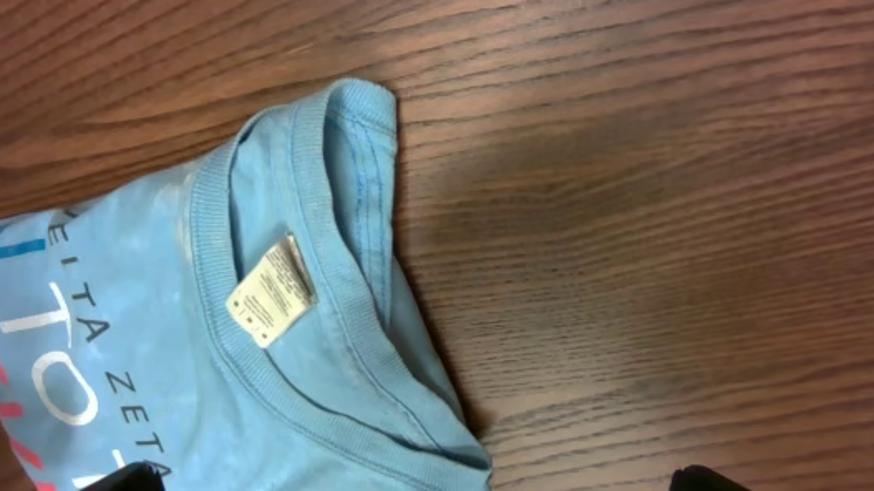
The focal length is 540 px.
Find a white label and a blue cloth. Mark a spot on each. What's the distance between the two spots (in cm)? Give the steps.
White label: pixel (271, 299), depth ≈ 21.9 cm
Blue cloth: pixel (307, 440), depth ≈ 24.4 cm
Offset across the image ≈ 6.5 cm
Depth offset = 24.4 − 21.9 = 2.5 cm
Straight-line distance = √(offset across the image² + depth offset²) = √(6.5² + 2.5²) = 7.0 cm
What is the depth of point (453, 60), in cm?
20.3
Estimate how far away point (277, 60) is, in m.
0.216
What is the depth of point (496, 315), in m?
0.233
